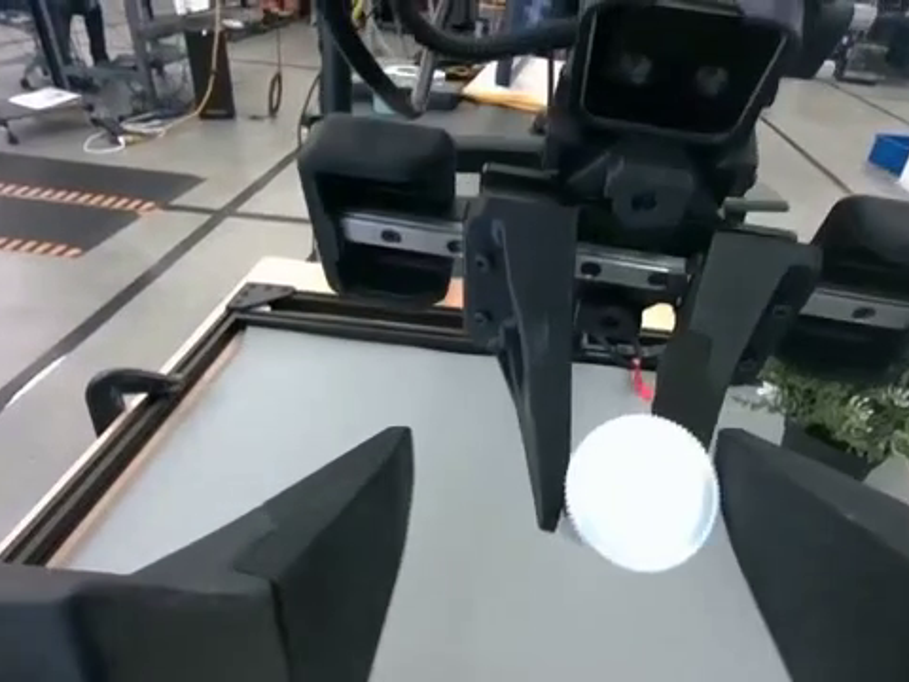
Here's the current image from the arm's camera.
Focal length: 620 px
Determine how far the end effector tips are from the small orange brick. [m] I can't answer that: there isn't a small orange brick in the photo.
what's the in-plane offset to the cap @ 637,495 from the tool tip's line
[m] 0.011 m right, 0.004 m down
